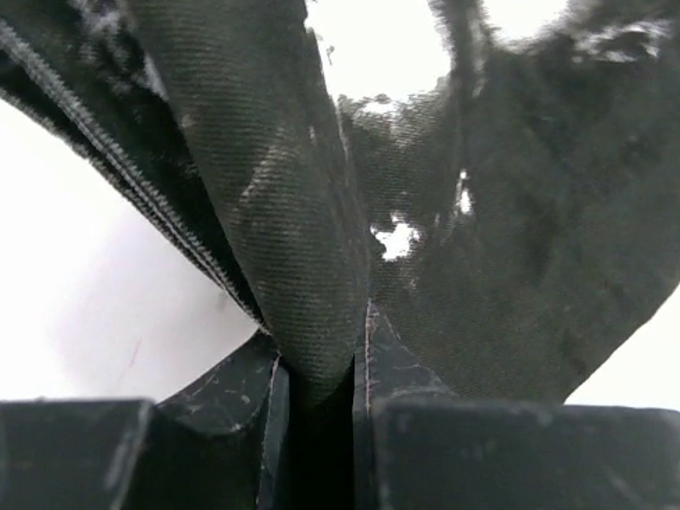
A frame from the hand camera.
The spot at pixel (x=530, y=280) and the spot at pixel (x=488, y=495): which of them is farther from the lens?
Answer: the spot at pixel (x=530, y=280)
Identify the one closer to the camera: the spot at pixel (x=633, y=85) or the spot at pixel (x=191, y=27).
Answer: the spot at pixel (x=191, y=27)
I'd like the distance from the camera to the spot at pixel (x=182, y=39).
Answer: 8.9 cm
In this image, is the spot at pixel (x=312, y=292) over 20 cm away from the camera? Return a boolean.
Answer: false
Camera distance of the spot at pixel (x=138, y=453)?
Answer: 3.4 cm
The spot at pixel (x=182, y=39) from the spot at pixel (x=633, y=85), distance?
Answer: 22.8 cm
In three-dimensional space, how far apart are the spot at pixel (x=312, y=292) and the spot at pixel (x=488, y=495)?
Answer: 6.7 cm
